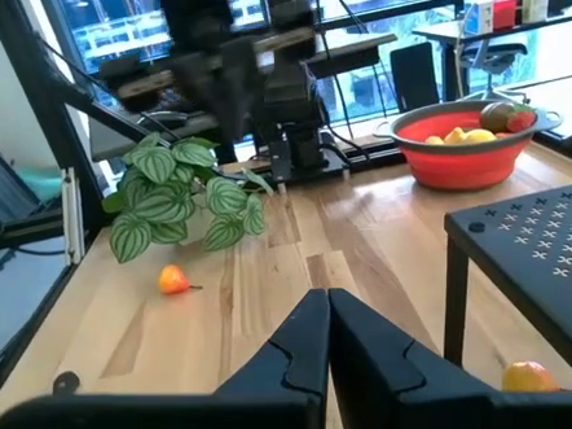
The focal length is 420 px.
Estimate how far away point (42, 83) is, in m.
0.59
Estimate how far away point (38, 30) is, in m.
0.58
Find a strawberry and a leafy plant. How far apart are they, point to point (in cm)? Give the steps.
Strawberry: at (522, 118), depth ≈ 55.2 cm
Leafy plant: at (171, 184), depth ≈ 52.3 cm
Offset across the image ≈ 46.4 cm
Depth offset = 55.2 - 52.3 = 2.9 cm
Total distance = √(offset across the image² + depth offset²) = √(46.4² + 2.9²) = 46.5 cm
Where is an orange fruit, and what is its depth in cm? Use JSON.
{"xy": [527, 377], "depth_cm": 27.9}
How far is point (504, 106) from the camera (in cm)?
58.0
